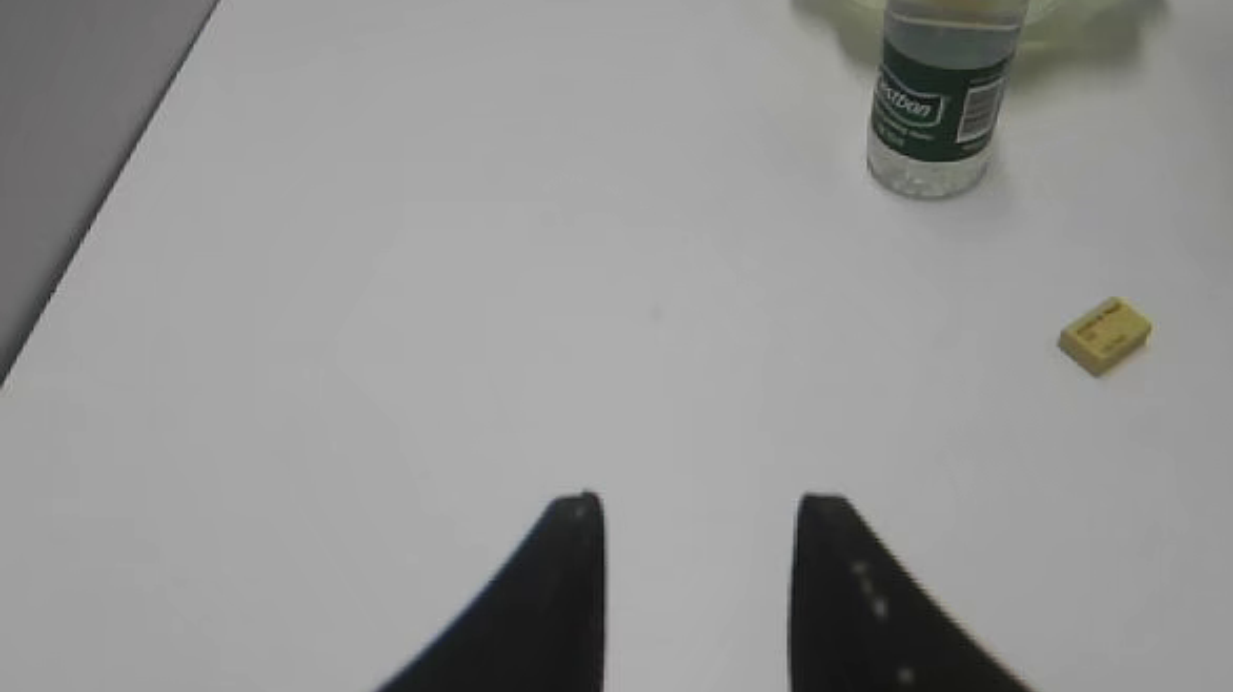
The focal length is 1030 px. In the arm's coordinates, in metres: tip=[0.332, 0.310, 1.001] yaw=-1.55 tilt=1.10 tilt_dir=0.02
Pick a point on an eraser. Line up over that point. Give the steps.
Eraser: at (1105, 337)
Spot straight below the gripper: below the image
Offset right in the image ≈ 0.177 m
Offset up in the image ≈ 0.218 m
Image right, in the arm's axes = (cos(yaw), sin(yaw)) = (cos(-1.55), sin(-1.55)) = (0.021, -1.000)
Image up, in the arm's axes = (-sin(yaw), cos(yaw)) = (1.000, 0.021)
Move = offset right × image right + offset up × image up = 0.177 × (0.021, -1.000) + 0.218 × (1.000, 0.021) = (0.222, -0.172) m
Target = tip + move = (0.332, 0.310) + (0.222, -0.172) = (0.554, 0.138) m
Length of the move = √(0.222² + (-0.172)²) = 0.281 m
Already lined up (within 0.02 m)? 0.281 ≥ 0.02, so no
